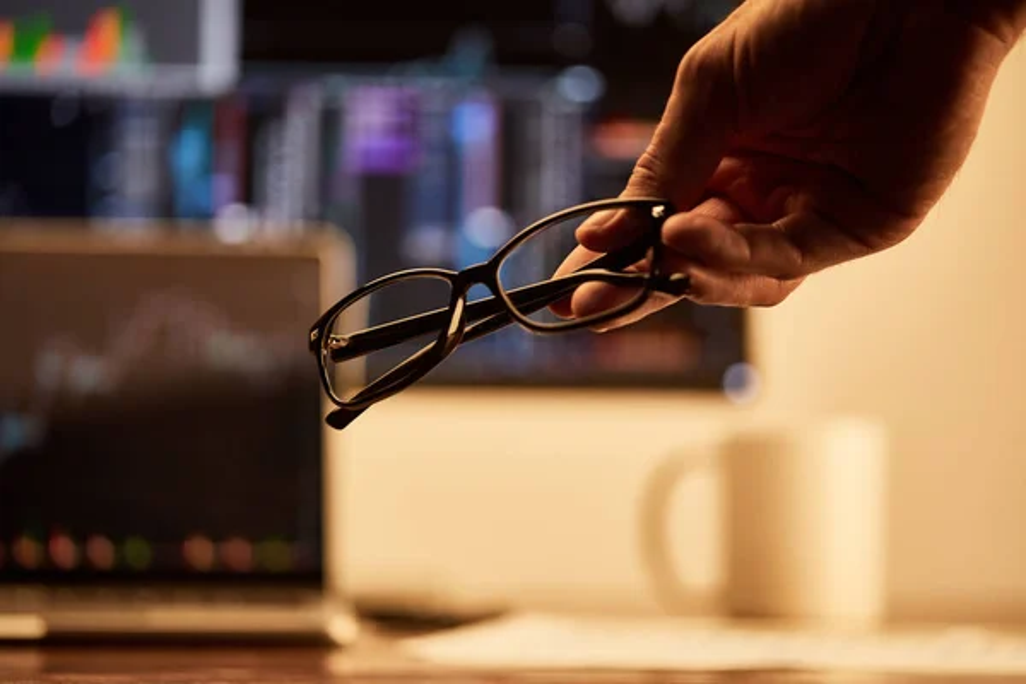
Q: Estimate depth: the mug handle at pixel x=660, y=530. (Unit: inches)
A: about 45.1 inches
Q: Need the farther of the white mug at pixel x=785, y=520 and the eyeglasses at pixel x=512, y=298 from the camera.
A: the white mug
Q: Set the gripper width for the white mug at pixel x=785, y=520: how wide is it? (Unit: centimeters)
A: about 11.8 centimeters
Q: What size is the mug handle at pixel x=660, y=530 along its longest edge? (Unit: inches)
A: about 3.2 inches
